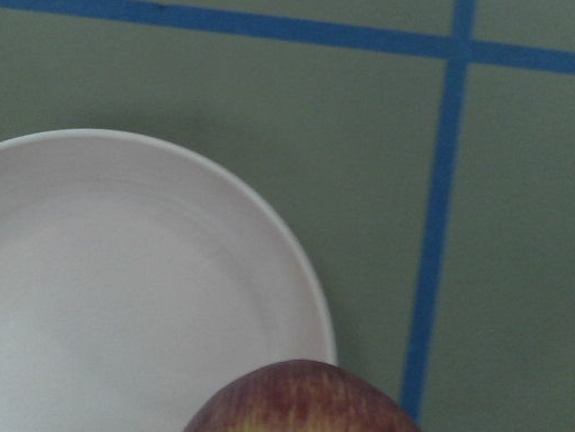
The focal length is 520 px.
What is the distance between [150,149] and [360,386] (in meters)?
0.118

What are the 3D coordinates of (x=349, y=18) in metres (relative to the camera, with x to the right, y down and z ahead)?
(0.028, -0.090, 0.236)

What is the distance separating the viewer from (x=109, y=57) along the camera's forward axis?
22.7 centimetres

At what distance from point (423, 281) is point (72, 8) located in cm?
20.0

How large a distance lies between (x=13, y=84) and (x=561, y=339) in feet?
0.898

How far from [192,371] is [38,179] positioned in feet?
0.343

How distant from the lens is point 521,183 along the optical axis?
0.243 metres

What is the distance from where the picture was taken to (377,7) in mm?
237

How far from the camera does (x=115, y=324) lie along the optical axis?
22.2 cm

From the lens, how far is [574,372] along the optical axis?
0.245 m

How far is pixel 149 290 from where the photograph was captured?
0.223 m

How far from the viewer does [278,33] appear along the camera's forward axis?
9.20 inches

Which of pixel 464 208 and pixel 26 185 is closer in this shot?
pixel 26 185

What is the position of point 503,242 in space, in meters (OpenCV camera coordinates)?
(0.099, 0.012, 0.242)

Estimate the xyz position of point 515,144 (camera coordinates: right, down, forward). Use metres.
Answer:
(0.105, -0.033, 0.242)

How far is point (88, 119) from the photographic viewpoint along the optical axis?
0.742 ft

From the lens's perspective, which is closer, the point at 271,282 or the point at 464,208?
the point at 271,282

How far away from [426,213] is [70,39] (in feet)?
0.585

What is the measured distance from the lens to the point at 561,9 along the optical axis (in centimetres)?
24.3

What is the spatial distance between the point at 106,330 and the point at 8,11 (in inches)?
5.82
